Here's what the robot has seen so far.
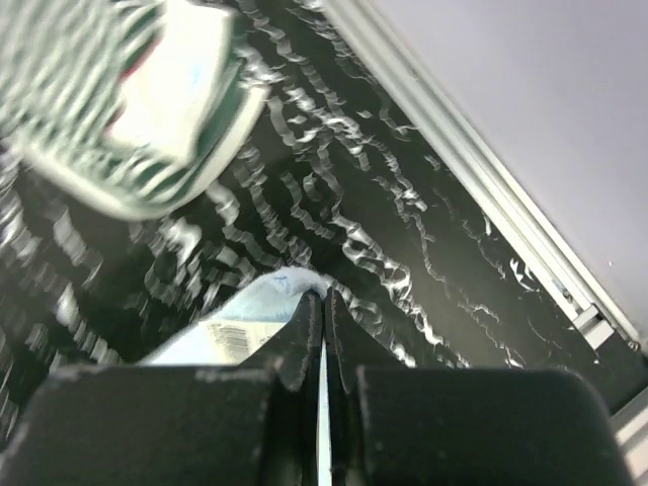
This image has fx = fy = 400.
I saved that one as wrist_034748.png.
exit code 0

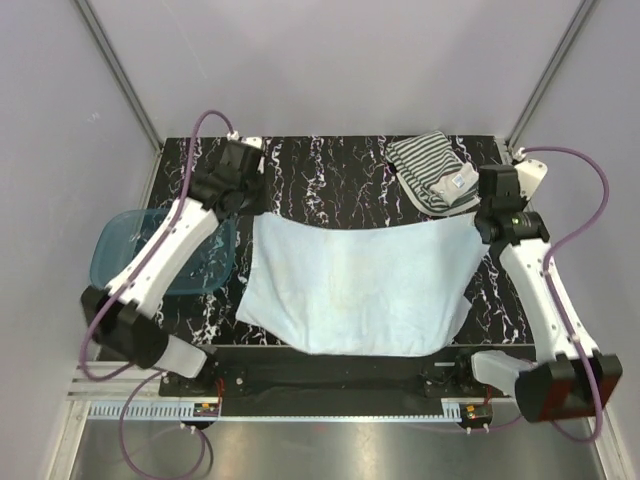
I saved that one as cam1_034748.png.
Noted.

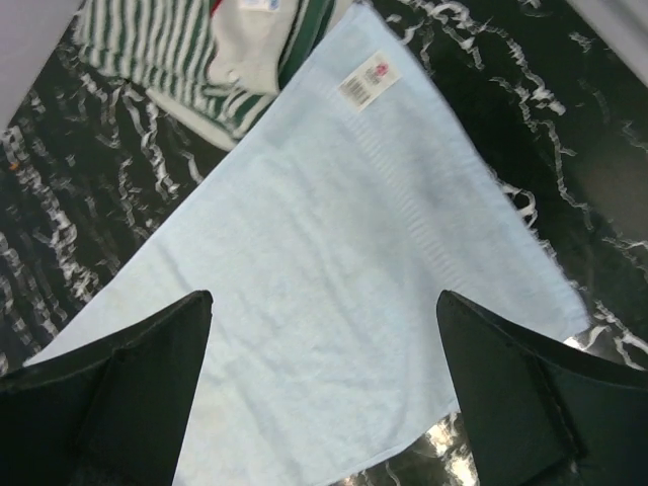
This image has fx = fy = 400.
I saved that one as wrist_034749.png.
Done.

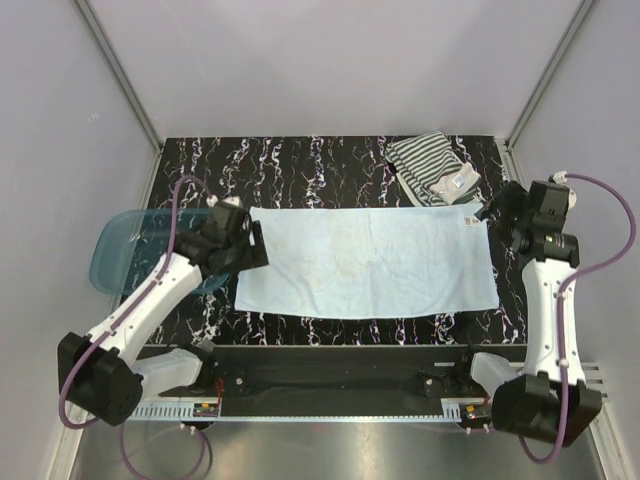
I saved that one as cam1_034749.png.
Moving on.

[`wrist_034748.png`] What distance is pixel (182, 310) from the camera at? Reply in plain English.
Estimated at 14.7 inches.
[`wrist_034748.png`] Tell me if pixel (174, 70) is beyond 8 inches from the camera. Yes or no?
yes
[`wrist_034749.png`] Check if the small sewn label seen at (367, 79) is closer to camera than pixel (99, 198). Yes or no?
yes
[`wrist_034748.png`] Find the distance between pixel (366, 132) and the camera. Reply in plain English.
15.9 inches from the camera.
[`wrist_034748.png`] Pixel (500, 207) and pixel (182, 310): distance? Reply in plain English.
Just about 12.9 inches.
